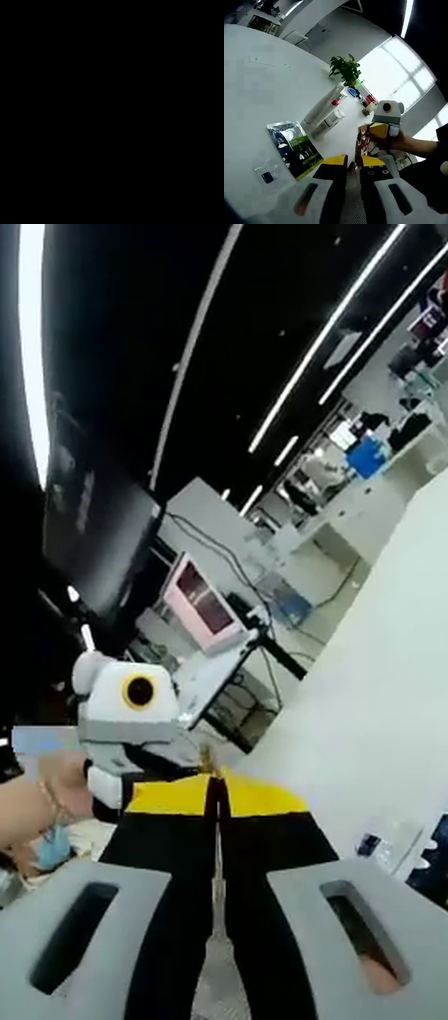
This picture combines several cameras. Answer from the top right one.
Is it the case that the shiny brown foil sachet at (362, 140) is closer to the camera than the black-and-green sachet pack at (294, 149)? yep
Pick the farther one: the potted plant at (346, 70) or the white tube at (323, 105). the potted plant
Estimate depth: the point at (301, 45). Report lengths in inches. 111.3 inches
Work out how far the point at (411, 54) is from the camera's viewpoint. Report lengths in inches. 67.2 inches
Depth order question: does the point at (405, 50) come after the point at (308, 138) going away from the camera? yep
Is it the case that the point at (328, 76) lies farther from the camera than the point at (293, 114)? yep
Camera distance of the point at (286, 60)? Report lengths in inches. 21.0 inches
